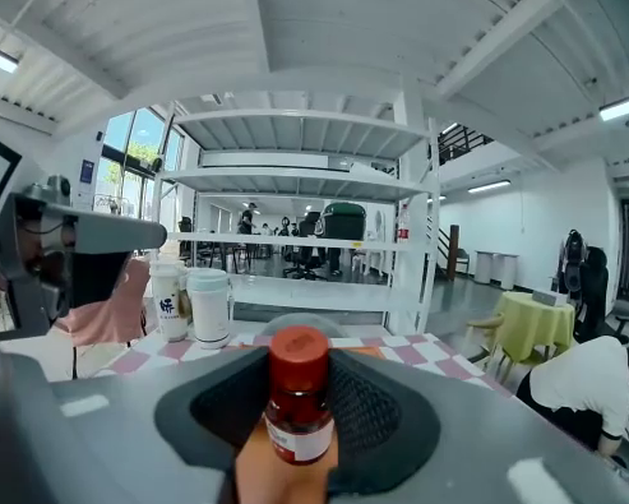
Compare point (411,208) with point (230,162): which one is closer to the camera?
Point (411,208) is in front.

Estimate depth: point (420,163).
1.60 m, roughly.

From where this photo was taken, how far away is point (135,263)?
Somewhere near 0.88 m.

Tell me the distance from the camera to point (130,183).
About 3.65 m.

Depth of point (366,93) from the viewer?
I'd say 1.67 m.

Could you estimate how far point (156,125) is from the camera?
Around 4.18 m.

If I drew a straight line from point (420,163) to point (366,93), how long would it be?
roughly 0.94 m

